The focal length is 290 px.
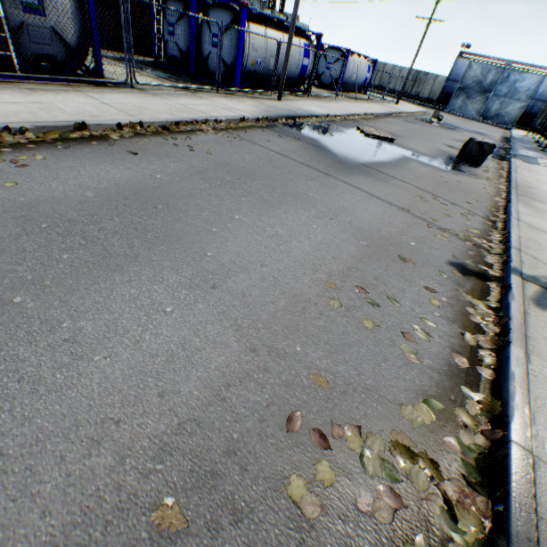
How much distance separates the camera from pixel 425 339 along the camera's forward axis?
2930mm

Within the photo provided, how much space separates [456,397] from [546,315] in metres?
1.98

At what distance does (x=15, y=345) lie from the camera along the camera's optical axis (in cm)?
203

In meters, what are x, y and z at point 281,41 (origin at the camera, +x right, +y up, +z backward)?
(0.36, 11.50, -14.29)

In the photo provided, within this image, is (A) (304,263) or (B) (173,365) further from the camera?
(A) (304,263)

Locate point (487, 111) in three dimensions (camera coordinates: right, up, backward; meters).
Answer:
(27.46, 20.73, -37.33)

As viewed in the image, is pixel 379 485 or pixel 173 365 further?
pixel 173 365

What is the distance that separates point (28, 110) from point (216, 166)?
378cm

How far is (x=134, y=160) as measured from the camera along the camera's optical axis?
5.10 m

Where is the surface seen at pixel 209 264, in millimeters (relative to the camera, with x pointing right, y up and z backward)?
(-725, 104, -3221)

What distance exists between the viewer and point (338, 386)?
2316 mm

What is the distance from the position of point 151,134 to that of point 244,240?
178 inches

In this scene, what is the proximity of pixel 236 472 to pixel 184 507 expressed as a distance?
0.32 m

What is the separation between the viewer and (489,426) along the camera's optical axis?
2247 mm

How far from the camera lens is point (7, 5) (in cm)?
643

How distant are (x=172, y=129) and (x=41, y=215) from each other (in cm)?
469

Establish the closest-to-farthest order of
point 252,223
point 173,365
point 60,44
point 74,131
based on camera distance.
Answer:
point 173,365 → point 252,223 → point 74,131 → point 60,44

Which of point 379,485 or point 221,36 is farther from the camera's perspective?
point 221,36

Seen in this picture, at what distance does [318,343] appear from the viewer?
2628 mm

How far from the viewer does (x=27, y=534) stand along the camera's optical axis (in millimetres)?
1327

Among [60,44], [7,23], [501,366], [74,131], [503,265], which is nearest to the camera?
[501,366]

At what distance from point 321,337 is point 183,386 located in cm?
129

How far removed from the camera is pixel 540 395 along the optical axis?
241 cm
